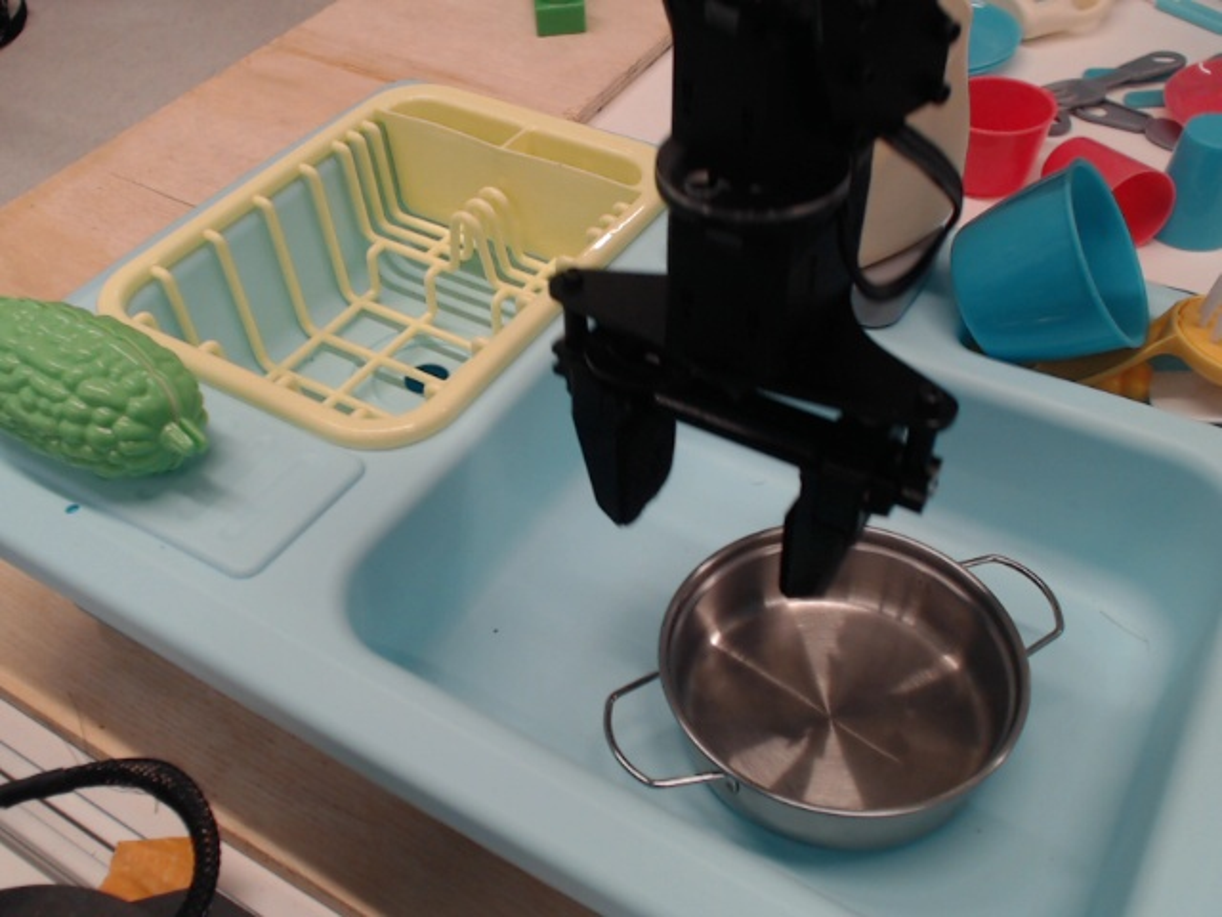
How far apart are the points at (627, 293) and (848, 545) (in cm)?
8.0
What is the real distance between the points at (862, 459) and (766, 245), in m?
0.055
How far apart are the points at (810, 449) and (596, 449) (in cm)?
5.7
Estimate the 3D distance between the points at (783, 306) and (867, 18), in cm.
5.8
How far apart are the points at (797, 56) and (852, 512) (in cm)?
10.3
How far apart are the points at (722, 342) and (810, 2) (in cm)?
7.4
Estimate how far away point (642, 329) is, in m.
0.270
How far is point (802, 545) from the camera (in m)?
0.278
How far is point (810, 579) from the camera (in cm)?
28.5
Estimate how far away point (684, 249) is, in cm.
24.6
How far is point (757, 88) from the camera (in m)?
0.211
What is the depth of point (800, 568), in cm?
28.4
